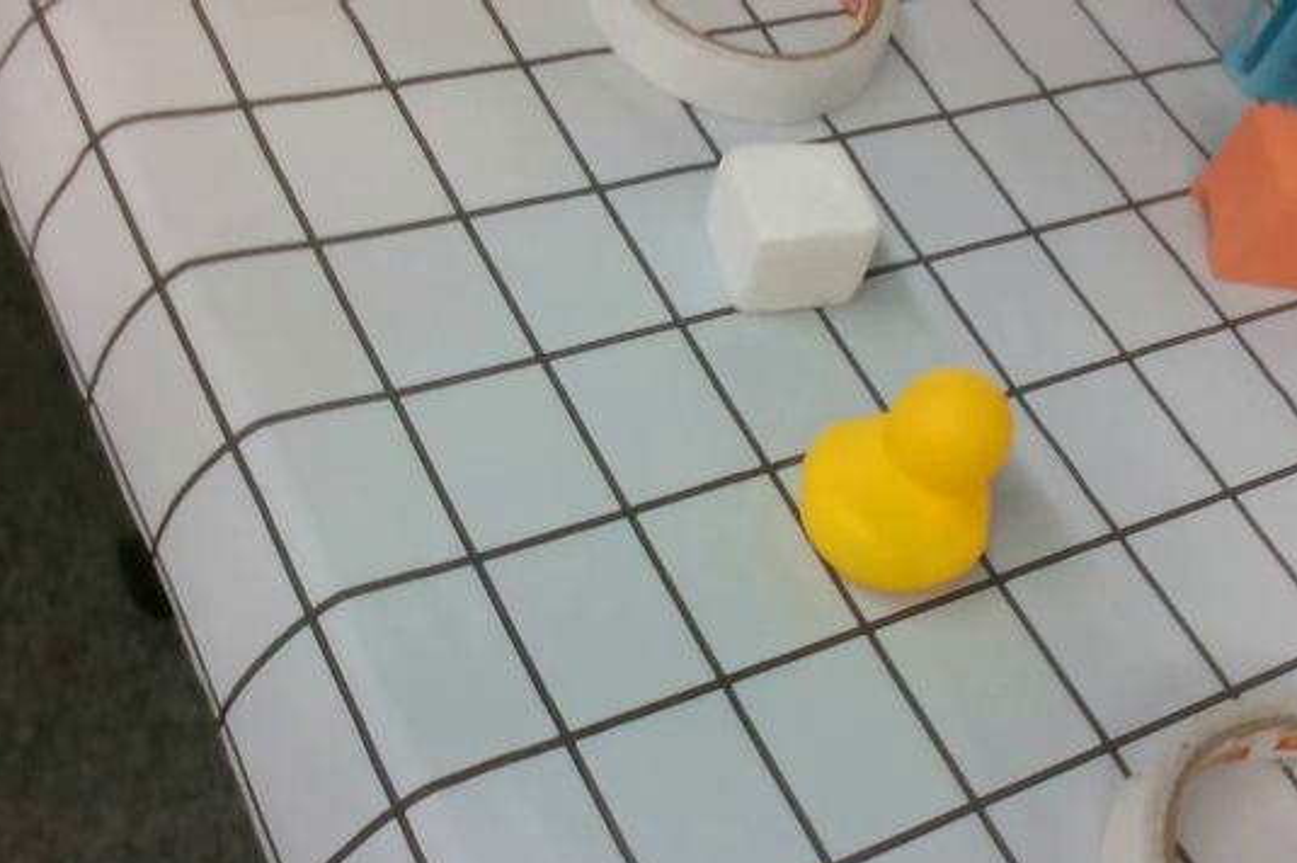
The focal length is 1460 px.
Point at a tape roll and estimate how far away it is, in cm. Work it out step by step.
Position in the image: (726, 78)
Endpoints: (626, 61), (878, 61)
Size in pixels = 878 - 626 = 252 px
Physical size ≈ 8.2 cm
Distance = focal length × physical size / size in pixels = 1460 × 8.2 / 252 = 47.5 cm
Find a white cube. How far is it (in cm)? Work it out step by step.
Position in the image: (791, 212)
Endpoints: (709, 226), (876, 226)
Size in pixels = 876 - 709 = 167 px
Physical size ≈ 4.7 cm
Distance = focal length × physical size / size in pixels = 1460 × 4.7 / 167 = 41.1 cm
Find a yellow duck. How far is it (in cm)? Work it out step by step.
Position in the image: (893, 498)
Endpoints: (873, 585), (929, 374)
Size in pixels = √((929 - 873)² + (585 - 374)²) = 218 px
Physical size ≈ 5.3 cm
Distance = focal length × physical size / size in pixels = 1460 × 5.3 / 218 = 35.5 cm
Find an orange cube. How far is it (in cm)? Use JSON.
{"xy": [1293, 195], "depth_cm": 43.5}
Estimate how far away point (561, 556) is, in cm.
35.5
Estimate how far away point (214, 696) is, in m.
0.350
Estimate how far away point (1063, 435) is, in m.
0.414
